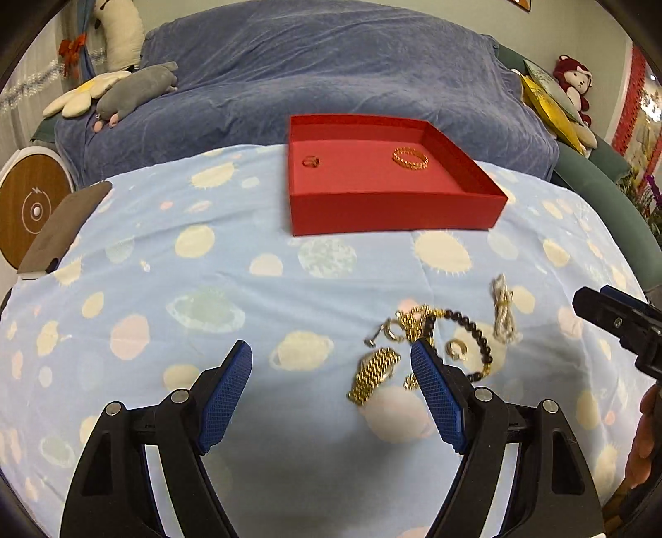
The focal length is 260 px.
Okay, how far behind the spot at (362, 163) does the spot at (306, 71) sit? -> 18.4 inches.
What's the straight distance from the spot at (306, 71) over to the spot at (157, 286)? -> 41.9 inches.
5 inches: is the spot at (157, 286) farther than that from the camera? -> Yes.
If you measured from the camera, would the spot at (384, 392) or the spot at (172, 203) be closer? -> The spot at (384, 392).
Compute the norm of the vector from the spot at (384, 392) to the spot at (260, 180). -> 11.1 inches.
Estimate the distance between the camera and the spot at (310, 221). -> 9.1 inches.
What's the length of the vector from the spot at (310, 221) to the spot at (172, 203)? -> 7.7 inches.
Find the depth of the spot at (260, 180). -> 12.0 inches.
